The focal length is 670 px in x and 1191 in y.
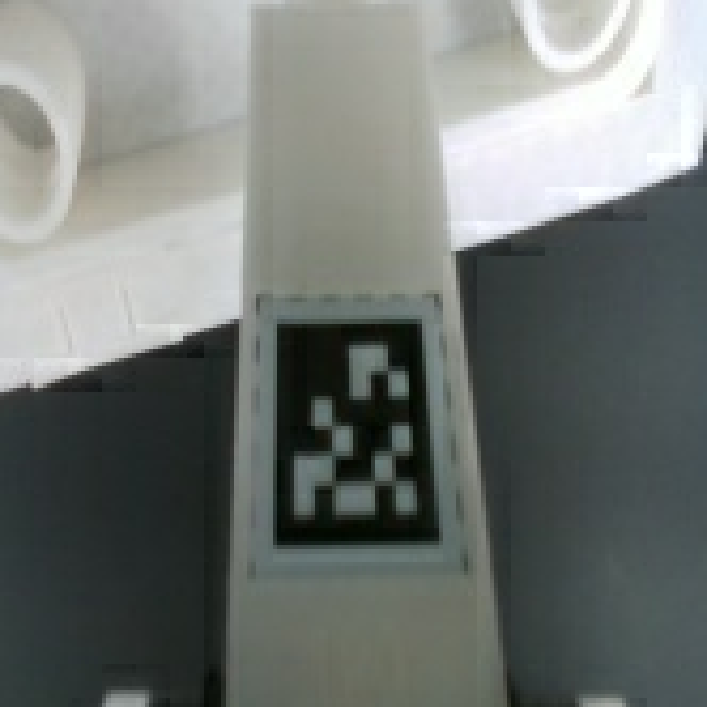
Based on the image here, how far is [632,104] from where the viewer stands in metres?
0.214

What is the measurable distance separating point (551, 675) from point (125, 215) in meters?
0.274

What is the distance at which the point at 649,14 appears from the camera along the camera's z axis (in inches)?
8.03

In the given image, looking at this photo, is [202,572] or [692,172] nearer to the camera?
[692,172]

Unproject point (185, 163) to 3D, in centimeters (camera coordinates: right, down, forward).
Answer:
(-5.4, -3.4, 21.3)

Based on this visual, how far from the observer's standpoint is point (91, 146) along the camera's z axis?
21.6cm

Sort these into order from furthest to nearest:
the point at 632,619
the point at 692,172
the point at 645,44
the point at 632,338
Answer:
the point at 632,619 > the point at 632,338 > the point at 692,172 > the point at 645,44

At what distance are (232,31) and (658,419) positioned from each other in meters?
0.214

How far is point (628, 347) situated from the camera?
0.958 ft

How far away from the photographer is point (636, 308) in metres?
0.285

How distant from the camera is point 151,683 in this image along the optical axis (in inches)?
12.92

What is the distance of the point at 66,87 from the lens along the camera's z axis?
0.193 metres

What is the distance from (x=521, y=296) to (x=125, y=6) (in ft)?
0.527

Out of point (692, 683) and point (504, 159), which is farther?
point (692, 683)

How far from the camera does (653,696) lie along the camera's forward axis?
39.4 cm

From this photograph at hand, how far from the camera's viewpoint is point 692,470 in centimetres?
32.7

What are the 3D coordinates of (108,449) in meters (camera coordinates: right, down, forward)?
(-0.101, 0.022, 0.271)

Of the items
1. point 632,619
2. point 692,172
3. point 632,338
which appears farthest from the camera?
point 632,619

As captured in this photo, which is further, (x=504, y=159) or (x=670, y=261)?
(x=670, y=261)

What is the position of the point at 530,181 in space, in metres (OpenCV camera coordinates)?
(0.056, -0.031, 0.218)

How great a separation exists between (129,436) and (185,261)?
79 millimetres

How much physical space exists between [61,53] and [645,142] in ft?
0.591

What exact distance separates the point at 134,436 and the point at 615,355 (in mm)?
203
